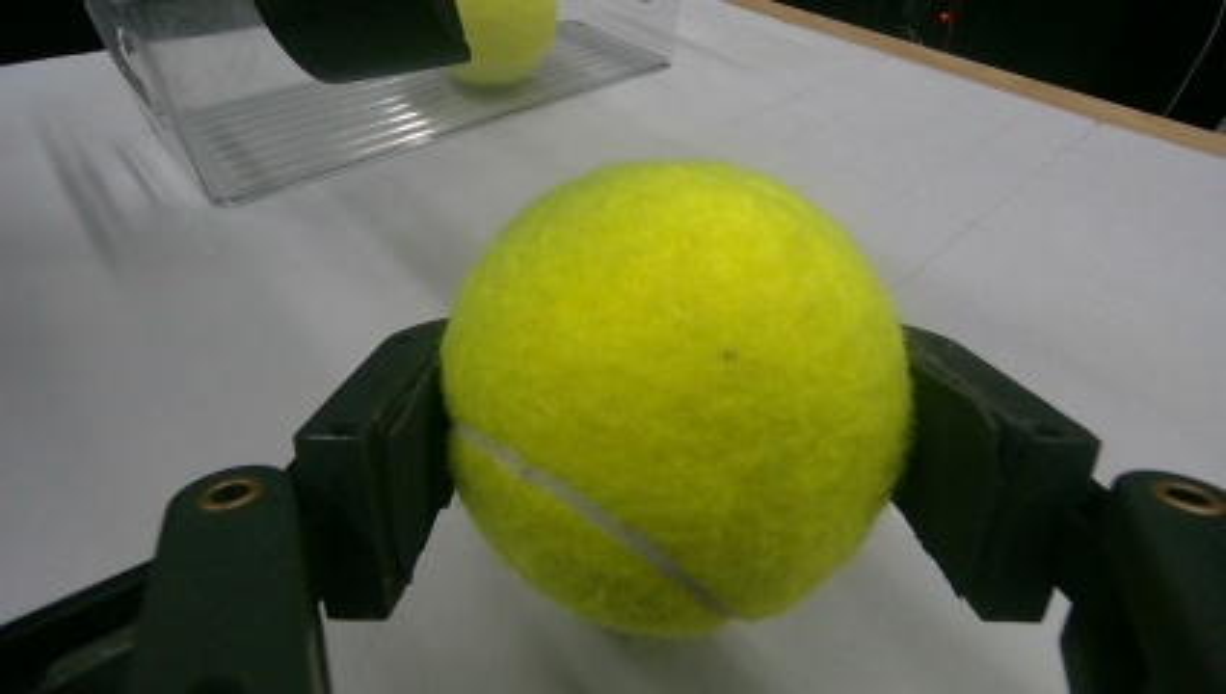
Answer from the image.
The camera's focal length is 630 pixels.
Operator: What's the minimum gripper opening that fits around the tennis ball at 678,386, in cm? No need to be exact. Digits only.
Robot: 5
Operator: For this image, determine the depth of the tennis ball at 678,386. Give it in cm. No need to be exact. Digits only.
Robot: 5
